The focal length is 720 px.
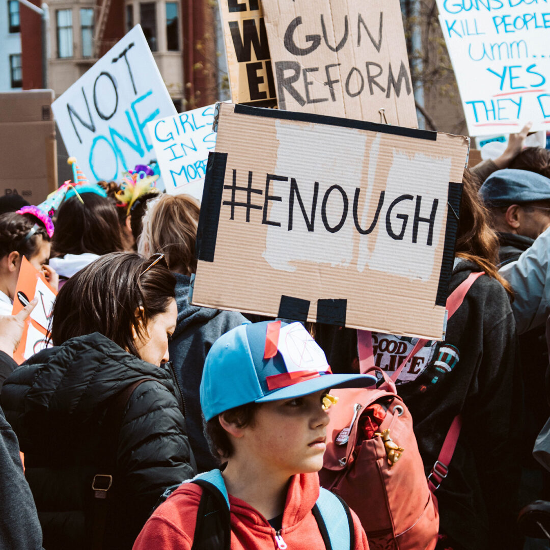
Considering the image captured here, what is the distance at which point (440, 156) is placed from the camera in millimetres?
2074

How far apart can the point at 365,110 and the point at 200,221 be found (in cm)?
65

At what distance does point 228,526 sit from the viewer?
5.24ft

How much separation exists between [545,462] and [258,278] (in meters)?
1.03

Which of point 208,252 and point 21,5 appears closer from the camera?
point 208,252

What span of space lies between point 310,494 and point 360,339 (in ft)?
2.08

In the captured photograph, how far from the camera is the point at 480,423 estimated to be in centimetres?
236

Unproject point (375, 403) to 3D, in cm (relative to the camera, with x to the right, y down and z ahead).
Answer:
(29, 37, 209)

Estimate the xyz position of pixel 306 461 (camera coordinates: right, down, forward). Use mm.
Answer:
(75, 439, 1699)

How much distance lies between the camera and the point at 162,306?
7.45 feet

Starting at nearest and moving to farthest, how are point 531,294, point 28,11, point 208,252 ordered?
point 208,252 → point 531,294 → point 28,11

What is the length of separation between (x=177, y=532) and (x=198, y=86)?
79.3 feet

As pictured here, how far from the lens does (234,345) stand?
5.64 ft

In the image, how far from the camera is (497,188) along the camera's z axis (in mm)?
3094

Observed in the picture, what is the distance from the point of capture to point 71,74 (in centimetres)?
2908

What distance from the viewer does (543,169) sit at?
132 inches

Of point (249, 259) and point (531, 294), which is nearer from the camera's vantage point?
point (249, 259)

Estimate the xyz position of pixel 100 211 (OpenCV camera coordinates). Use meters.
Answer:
(-0.94, -0.35, 3.90)

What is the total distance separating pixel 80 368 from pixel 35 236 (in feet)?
5.98

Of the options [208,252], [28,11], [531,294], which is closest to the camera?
[208,252]

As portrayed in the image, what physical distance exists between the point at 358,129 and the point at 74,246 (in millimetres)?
2359

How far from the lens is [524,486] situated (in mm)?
2627
